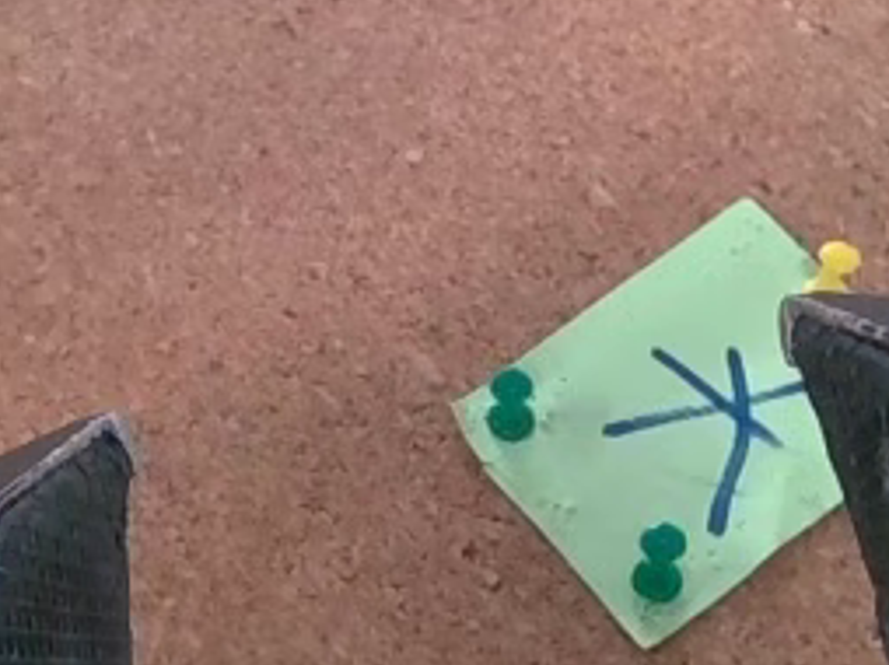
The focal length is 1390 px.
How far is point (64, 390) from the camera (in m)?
0.24
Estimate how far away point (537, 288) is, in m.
0.25
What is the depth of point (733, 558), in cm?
22.4
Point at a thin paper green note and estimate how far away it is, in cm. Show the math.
Location: (677, 421)
Edge pixels: (602, 300), (780, 543)
Size in the image = √((780 - 602)² + (543 - 300)²) = 301 px
Physical size ≈ 5.3 cm
Distance = focal length · physical size / size in the image = 1390 · 5.3 / 301 = 24.5 cm
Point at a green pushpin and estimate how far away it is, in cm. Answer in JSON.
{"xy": [659, 544], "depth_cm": 22.2}
